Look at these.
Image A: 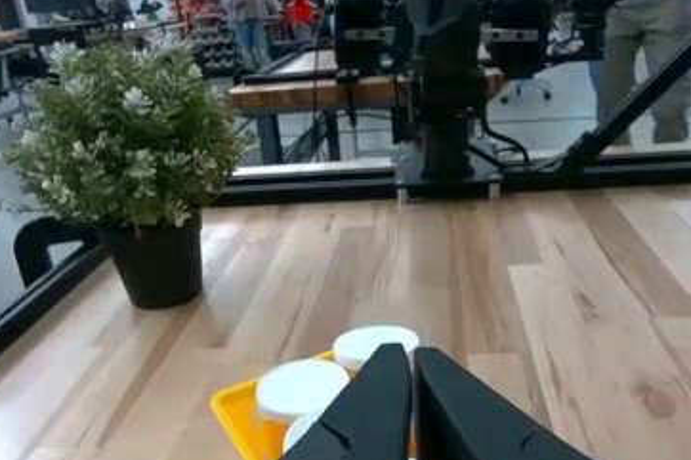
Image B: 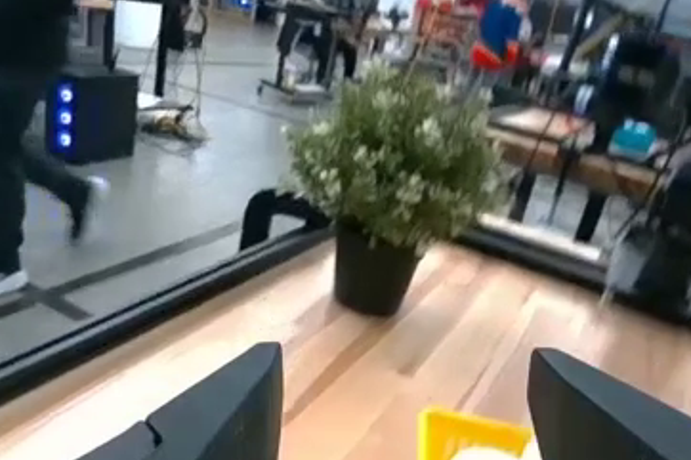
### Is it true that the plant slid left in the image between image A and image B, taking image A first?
no

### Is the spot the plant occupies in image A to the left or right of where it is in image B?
left

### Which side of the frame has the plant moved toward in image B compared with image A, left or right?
right

